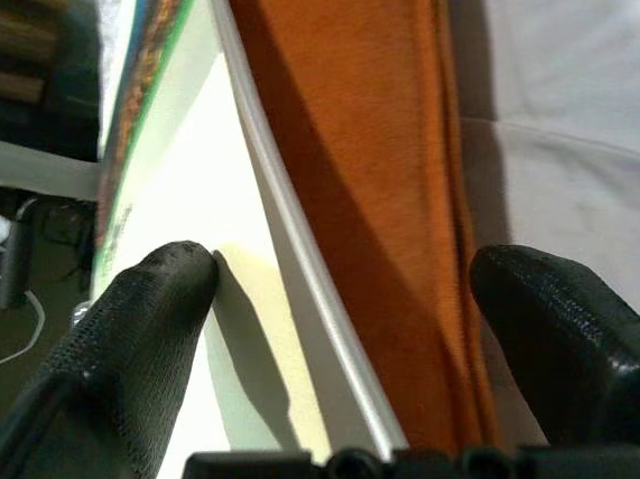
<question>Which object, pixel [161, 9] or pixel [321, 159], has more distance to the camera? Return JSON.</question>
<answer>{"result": "pixel [161, 9]"}</answer>
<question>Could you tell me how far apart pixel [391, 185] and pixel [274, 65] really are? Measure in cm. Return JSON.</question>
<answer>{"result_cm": 4.3}</answer>
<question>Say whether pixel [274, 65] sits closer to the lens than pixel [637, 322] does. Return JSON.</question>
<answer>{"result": false}</answer>
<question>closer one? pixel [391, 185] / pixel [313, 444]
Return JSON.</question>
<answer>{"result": "pixel [313, 444]"}</answer>
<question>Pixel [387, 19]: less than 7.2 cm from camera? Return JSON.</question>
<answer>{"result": false}</answer>
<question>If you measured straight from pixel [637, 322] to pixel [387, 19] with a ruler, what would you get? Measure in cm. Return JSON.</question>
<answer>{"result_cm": 10.1}</answer>
